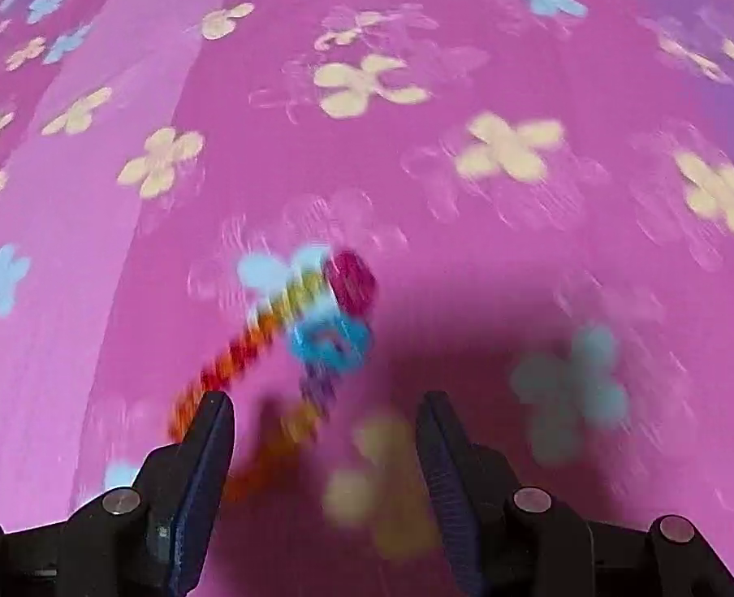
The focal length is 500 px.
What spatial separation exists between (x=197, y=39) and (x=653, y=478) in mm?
291

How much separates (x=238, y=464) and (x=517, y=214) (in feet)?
0.400

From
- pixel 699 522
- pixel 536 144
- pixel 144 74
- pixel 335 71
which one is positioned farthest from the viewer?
pixel 144 74

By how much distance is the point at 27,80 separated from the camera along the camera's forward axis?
10.45 inches

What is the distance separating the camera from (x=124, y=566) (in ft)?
0.203

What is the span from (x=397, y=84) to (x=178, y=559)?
0.193 metres

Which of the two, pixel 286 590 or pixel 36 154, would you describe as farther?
pixel 36 154

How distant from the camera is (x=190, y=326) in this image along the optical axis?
16.4cm

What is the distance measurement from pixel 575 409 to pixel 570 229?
61mm

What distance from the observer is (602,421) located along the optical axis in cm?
13.2

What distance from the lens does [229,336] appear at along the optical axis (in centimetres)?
16.0

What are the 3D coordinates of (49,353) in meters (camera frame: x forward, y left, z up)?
(0.167, 0.124, -0.023)

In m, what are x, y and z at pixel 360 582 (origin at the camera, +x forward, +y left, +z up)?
(0.123, 0.000, -0.079)

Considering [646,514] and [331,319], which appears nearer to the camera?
[646,514]

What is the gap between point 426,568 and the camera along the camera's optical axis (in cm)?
12.3

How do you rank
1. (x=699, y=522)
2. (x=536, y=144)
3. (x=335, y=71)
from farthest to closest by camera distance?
(x=335, y=71)
(x=536, y=144)
(x=699, y=522)

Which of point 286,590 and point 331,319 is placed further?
point 331,319

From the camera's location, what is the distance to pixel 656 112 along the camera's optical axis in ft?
0.581

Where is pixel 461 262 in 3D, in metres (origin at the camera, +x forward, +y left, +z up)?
(0.160, -0.031, 0.011)

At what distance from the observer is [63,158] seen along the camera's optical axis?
216 millimetres

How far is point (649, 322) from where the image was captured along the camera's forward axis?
0.466 ft

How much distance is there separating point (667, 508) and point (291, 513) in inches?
4.35

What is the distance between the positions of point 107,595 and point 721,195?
0.712ft
